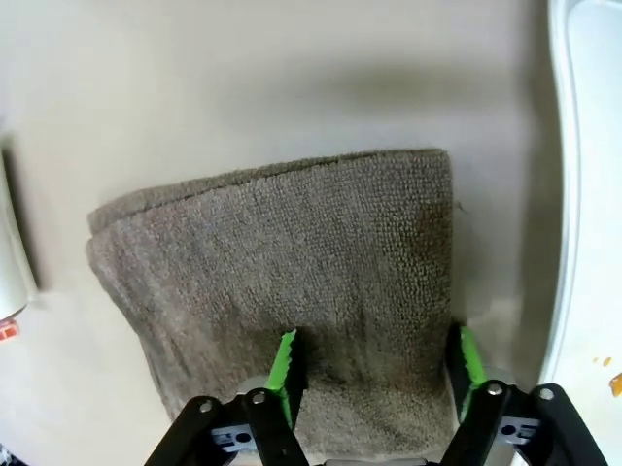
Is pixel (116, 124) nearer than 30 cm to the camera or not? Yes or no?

Yes

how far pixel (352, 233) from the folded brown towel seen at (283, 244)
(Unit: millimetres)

Roughly 26 mm

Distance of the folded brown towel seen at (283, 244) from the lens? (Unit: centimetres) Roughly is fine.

Roughly 13 cm

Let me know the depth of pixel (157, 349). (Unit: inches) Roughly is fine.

Roughly 7 in

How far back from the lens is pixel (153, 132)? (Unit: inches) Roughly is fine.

Roughly 6 in

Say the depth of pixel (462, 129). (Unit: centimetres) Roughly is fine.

Roughly 12 cm

